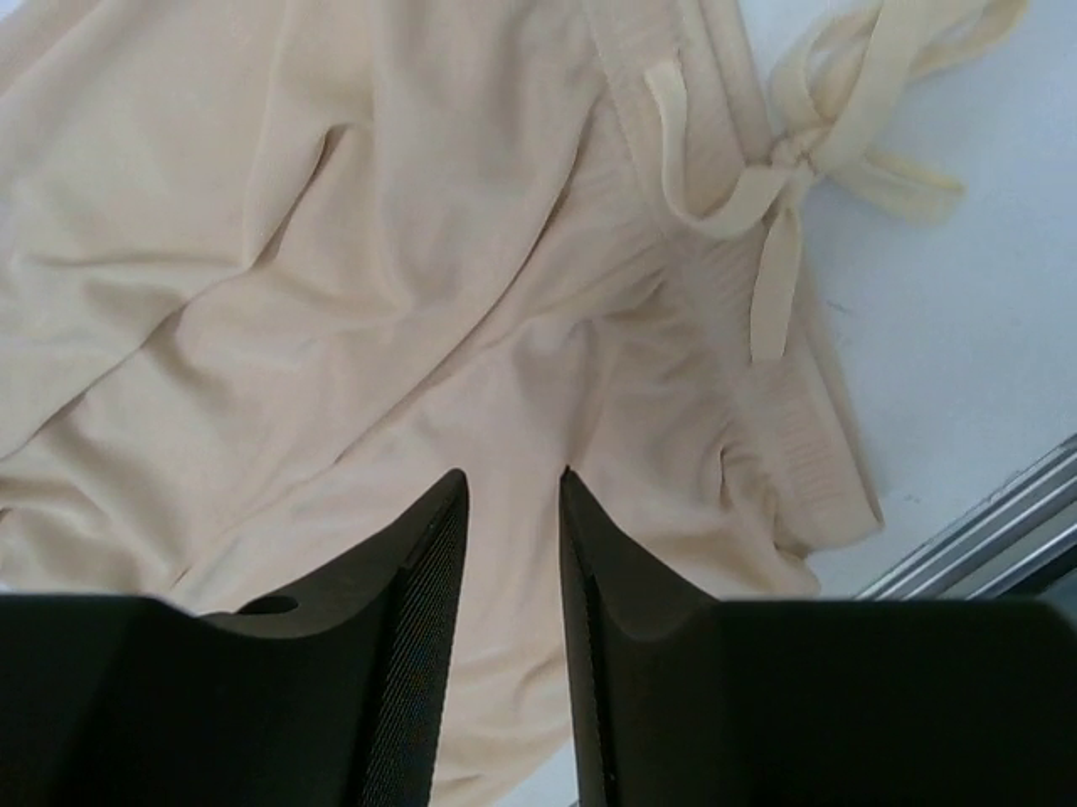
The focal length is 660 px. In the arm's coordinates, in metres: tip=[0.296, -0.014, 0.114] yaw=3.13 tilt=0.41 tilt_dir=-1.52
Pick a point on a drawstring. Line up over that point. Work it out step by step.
Drawstring: at (884, 46)
Spot straight below the gripper: (531, 326)
Offset right in the image ≈ 0.106 m
Offset up in the image ≈ 0.091 m
Image right, in the arm's axes = (cos(yaw), sin(yaw)) = (cos(3.13), sin(3.13)) = (-1.000, 0.012)
Image up, in the arm's axes = (-sin(yaw), cos(yaw)) = (-0.012, -1.000)
Move = offset right × image right + offset up × image up = 0.106 × (-1.000, 0.012) + 0.091 × (-0.012, -1.000) = (-0.107, -0.090) m
New position = tip + move = (0.296, -0.014) + (-0.107, -0.090) = (0.189, -0.104) m
Length of the move = √((-0.107)² + (-0.090)²) = 0.140 m
Lined up before moving (within 0.02 m)? 0.140 ≥ 0.02, so no
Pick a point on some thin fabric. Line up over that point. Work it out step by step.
Thin fabric: at (339, 251)
Spot straight below the gripper: (531, 326)
Offset right in the image ≈ -0.067 m
Offset up in the image ≈ 0.027 m
Image right, in the arm's axes = (cos(yaw), sin(yaw)) = (cos(3.13), sin(3.13)) = (-1.000, 0.012)
Image up, in the arm's axes = (-sin(yaw), cos(yaw)) = (-0.012, -1.000)
Move = offset right × image right + offset up × image up = -0.067 × (-1.000, 0.012) + 0.027 × (-0.012, -1.000) = (0.067, -0.028) m
New position = tip + move = (0.296, -0.014) + (0.067, -0.028) = (0.363, -0.042) m
Length of the move = √(0.067² + (-0.028)²) = 0.073 m
Lined up before moving (within 0.02 m)? 0.073 ≥ 0.02, so no
